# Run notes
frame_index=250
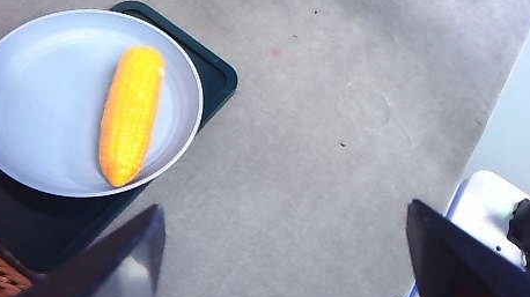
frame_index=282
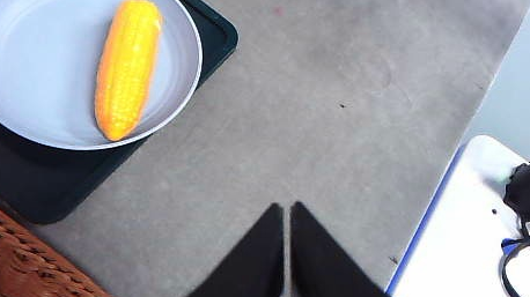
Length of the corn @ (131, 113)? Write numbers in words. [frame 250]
fourteen centimetres
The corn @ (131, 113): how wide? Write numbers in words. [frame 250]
five centimetres
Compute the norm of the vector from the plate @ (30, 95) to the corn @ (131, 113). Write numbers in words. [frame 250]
eleven centimetres
